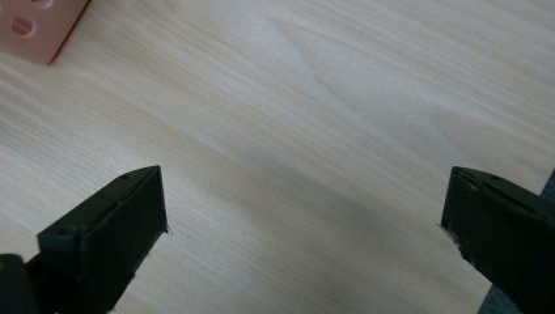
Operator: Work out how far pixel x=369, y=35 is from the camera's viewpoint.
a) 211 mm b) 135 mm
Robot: b
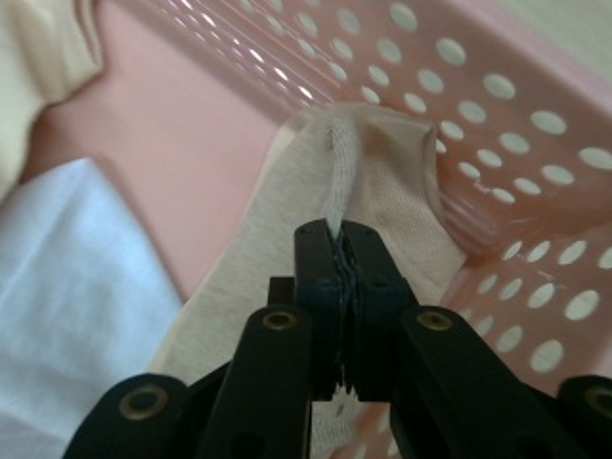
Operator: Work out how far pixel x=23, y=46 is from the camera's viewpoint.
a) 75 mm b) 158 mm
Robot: b
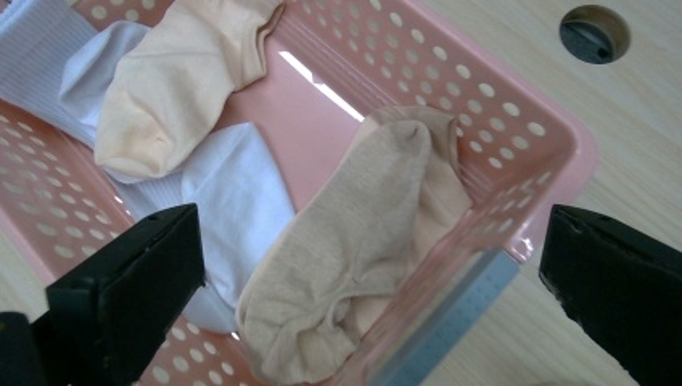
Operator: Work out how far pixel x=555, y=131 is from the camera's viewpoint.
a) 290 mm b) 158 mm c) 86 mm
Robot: b
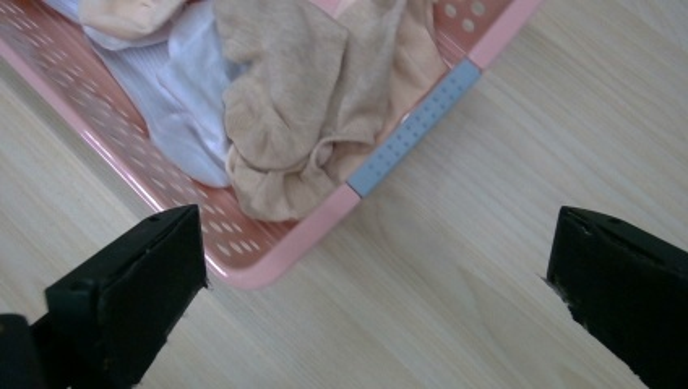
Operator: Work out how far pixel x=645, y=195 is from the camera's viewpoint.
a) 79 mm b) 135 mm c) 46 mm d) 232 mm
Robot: d
